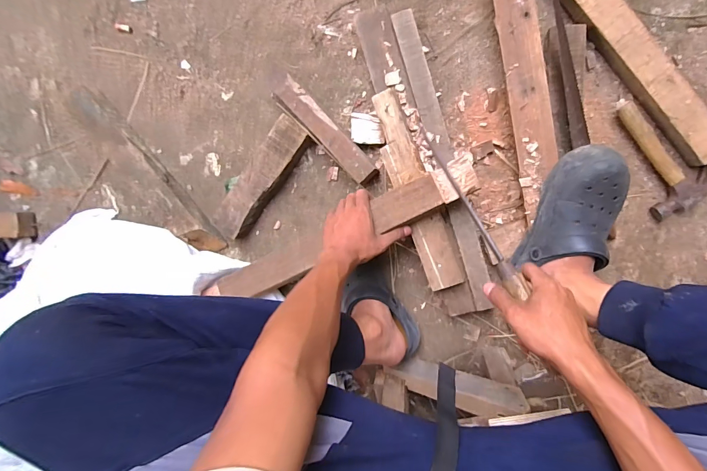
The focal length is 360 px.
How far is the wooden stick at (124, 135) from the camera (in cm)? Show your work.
Opposite edges: (74, 90), (219, 250)
True size: about 42.9 cm
Apparent size = sqrt((219 - 74)^2 + (250 - 90)^2) = 216 px
Depth = focal length * true size / apparent size = 360 * 42.9 / 216 = 71.5 cm
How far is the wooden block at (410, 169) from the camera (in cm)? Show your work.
Opposite edges: (377, 94), (451, 287)
True size: about 35.9 cm
Apparent size = sqrt((451 - 377)^2 + (287 - 94)^2) = 207 px
Depth = focal length * true size / apparent size = 360 * 35.9 / 207 = 62.4 cm
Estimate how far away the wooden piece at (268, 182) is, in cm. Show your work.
Opposite edges: (299, 124), (222, 233)
True size: about 25.6 cm
Apparent size = sqrt((299 - 222)^2 + (233 - 124)^2) = 133 px
Depth = focal length * true size / apparent size = 360 * 25.6 / 133 = 69.3 cm
